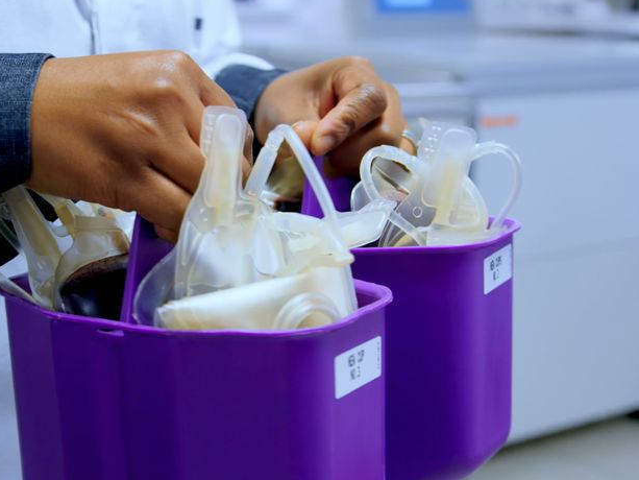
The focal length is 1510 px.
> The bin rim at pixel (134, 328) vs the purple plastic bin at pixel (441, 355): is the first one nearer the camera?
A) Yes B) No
A) Yes
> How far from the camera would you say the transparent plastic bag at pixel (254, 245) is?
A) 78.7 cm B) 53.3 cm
A) 78.7 cm
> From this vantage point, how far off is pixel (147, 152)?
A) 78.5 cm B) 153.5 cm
A) 78.5 cm
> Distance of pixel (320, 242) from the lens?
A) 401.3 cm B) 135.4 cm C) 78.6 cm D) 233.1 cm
C) 78.6 cm
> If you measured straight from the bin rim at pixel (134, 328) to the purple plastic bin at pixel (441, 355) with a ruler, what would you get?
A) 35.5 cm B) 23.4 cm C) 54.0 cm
B) 23.4 cm
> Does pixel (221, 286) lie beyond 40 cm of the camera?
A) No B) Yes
B) Yes
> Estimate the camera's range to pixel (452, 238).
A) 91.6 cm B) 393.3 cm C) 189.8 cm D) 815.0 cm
A) 91.6 cm
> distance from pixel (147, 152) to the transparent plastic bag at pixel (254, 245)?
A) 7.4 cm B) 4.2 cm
A) 7.4 cm
